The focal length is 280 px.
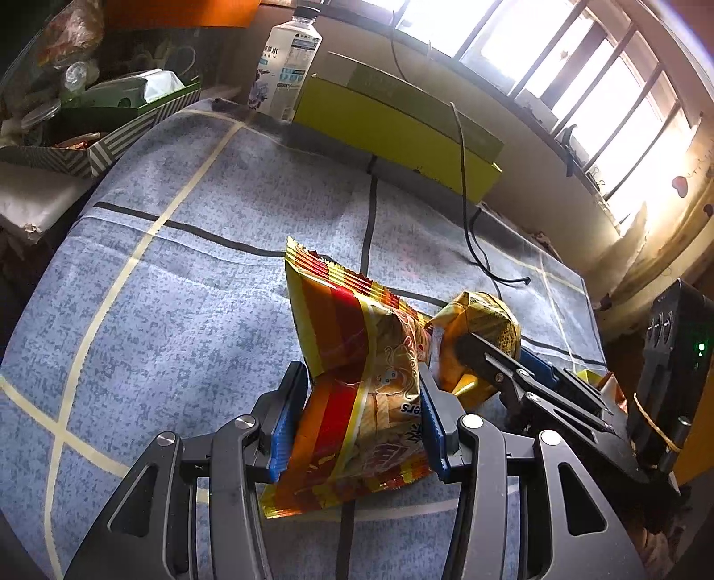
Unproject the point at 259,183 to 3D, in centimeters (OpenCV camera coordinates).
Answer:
(-8.3, -10.1, 21.3)

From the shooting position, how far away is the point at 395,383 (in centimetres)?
9.5

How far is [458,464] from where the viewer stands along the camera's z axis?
0.063 m

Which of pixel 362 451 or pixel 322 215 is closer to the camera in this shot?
pixel 362 451

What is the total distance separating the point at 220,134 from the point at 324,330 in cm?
25.1

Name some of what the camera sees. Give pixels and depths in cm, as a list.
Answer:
- striped red-orange bag (357, 379): 9.6 cm
- cloth (179, 290): 13.8 cm

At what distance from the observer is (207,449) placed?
0.066m

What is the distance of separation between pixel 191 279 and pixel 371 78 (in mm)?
272

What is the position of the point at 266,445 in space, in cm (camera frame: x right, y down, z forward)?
(-2.6, 4.3, 7.0)

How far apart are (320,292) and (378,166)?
0.875 ft

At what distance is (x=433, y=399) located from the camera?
0.291 ft

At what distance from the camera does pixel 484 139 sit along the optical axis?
265mm

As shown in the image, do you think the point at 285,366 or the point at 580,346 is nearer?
the point at 285,366

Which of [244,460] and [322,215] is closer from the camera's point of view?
[244,460]

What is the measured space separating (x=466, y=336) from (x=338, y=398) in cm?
9.7

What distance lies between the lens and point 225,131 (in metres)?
0.223

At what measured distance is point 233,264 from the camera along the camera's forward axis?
166 millimetres

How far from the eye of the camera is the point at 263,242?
0.613ft
